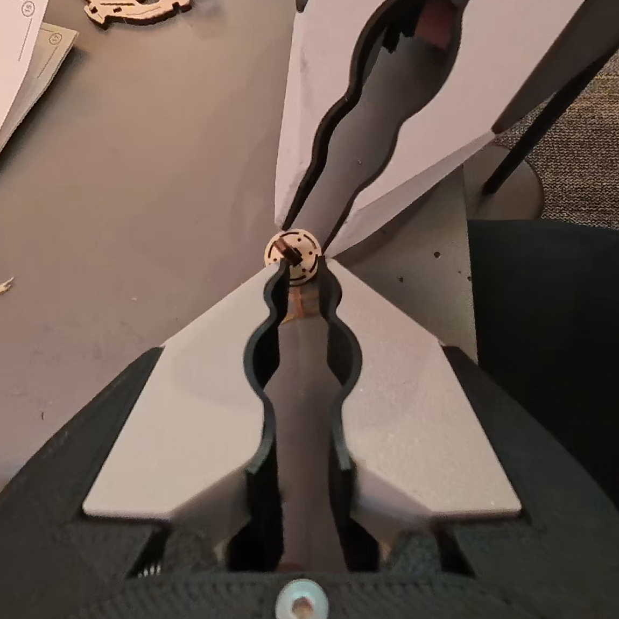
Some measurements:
How far away from the viewer does point [496, 490] sit? Answer: 6.6 cm
Figure out the depth difference between point [572, 394] and the closer point [278, 533] Answer: 3.8 cm
point [88, 52] further from lens than point [175, 497]
(yes/no) Answer: Yes
So how far away from us is point [177, 225] in this picture? Answer: 18.4 cm
